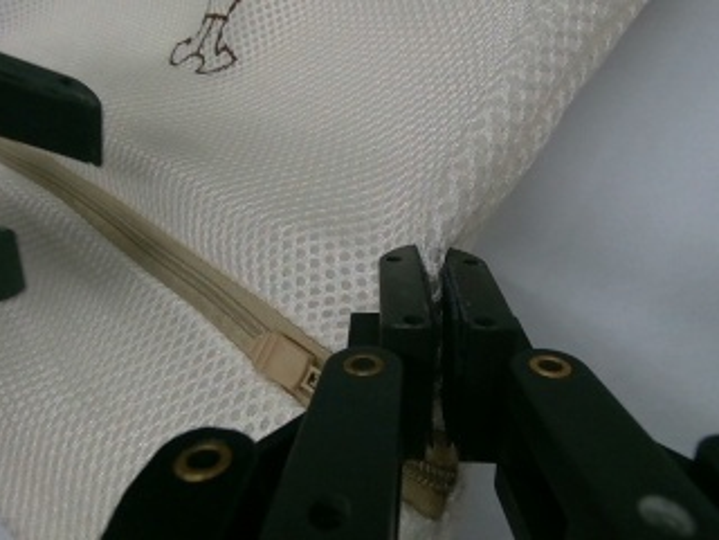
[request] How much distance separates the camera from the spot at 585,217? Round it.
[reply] Approx. 15 centimetres.
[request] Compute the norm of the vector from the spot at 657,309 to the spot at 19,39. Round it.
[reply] Approx. 38 centimetres.
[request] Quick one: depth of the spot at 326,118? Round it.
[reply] Approx. 20 centimetres.
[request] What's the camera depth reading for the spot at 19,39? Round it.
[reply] Approx. 31 centimetres.
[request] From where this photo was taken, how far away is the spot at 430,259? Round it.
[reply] Approx. 12 centimetres.
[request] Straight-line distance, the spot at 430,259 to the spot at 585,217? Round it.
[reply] Approx. 6 centimetres.
